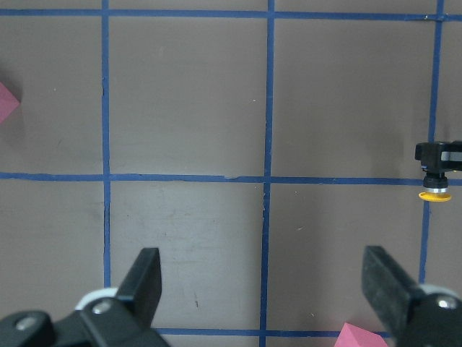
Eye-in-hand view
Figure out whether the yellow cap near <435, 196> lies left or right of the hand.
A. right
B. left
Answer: A
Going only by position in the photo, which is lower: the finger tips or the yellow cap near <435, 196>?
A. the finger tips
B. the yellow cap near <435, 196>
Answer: A
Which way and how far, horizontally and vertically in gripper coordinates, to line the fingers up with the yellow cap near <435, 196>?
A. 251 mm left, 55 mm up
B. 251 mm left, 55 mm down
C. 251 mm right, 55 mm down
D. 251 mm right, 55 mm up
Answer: C
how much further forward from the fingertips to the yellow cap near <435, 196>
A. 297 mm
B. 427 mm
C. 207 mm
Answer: A
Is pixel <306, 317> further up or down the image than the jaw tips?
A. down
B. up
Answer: A
